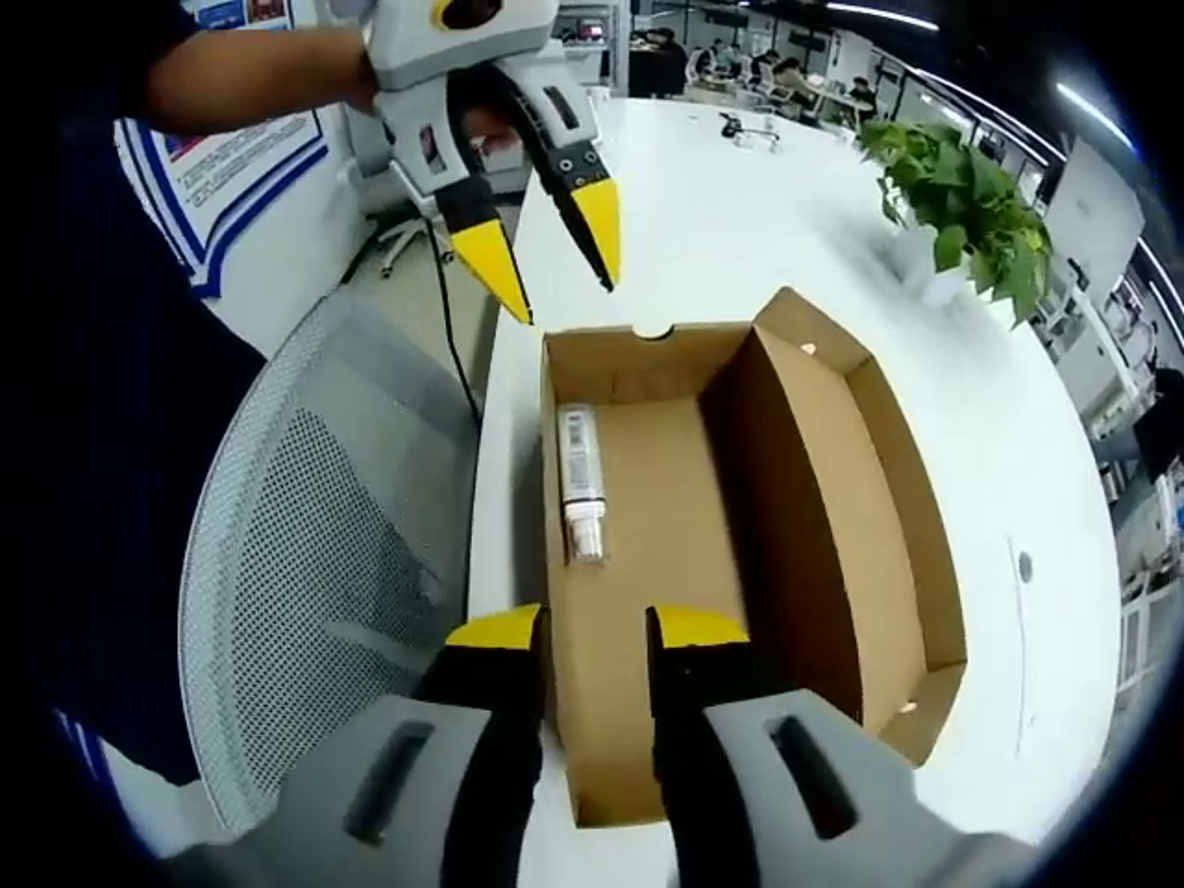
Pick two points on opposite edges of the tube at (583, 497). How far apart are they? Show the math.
Real size ≈ 11.6 cm
Edge pixels: (578, 405), (587, 562)
Apparent size = √((587 − 578)² + (562 − 405)²) = 157 px
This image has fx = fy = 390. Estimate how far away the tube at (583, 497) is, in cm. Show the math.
Depth = focal length × real size / apparent size = 390 × 11.6 / 157 = 28.8 cm
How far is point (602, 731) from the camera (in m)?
0.204
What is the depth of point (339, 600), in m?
0.194
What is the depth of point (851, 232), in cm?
52.7
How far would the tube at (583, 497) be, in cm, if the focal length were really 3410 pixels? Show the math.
Depth = focal length × real size / apparent size = 3410 × 11.6 / 157 = 251.9 cm
